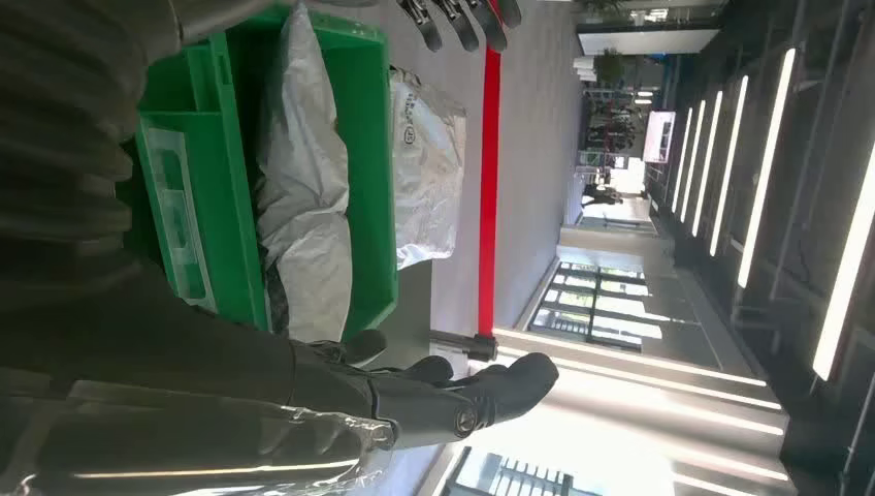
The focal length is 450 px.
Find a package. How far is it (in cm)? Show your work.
Pixel: (301, 193)
Edge pixels: (263, 173), (346, 170)
Size in pixels = √((346 − 263)² + (173 − 170)²) = 83 px
True size ≈ 7.4 cm
Depth = focal length × true size ÷ size in pixels = 450 × 7.4 ÷ 83 = 40.1 cm
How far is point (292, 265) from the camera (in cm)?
38.1
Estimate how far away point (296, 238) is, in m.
0.383
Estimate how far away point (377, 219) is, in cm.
58.3
